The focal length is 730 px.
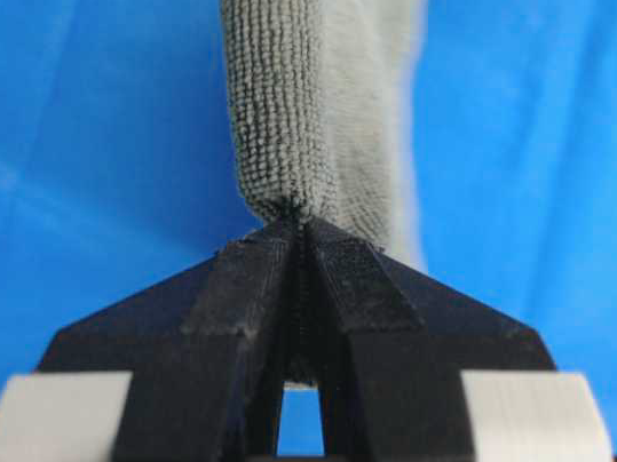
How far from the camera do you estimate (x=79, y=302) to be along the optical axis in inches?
14.90

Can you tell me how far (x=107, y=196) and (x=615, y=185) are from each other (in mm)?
276

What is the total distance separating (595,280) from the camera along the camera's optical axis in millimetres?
404

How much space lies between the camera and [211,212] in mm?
391

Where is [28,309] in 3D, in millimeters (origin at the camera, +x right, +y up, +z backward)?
(-146, -41, -376)

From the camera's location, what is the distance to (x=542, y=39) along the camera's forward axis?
400 millimetres

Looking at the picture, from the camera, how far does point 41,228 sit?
14.87 inches

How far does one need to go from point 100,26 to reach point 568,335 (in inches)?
11.95

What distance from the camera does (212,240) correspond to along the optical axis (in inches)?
15.37

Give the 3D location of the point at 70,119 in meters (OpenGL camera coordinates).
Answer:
(-0.127, 0.059, -0.382)

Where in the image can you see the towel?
(311, 79)

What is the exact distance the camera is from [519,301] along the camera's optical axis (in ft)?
1.309

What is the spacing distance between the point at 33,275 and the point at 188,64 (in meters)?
0.138

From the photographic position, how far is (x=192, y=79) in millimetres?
390

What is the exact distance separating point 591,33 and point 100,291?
11.81 inches
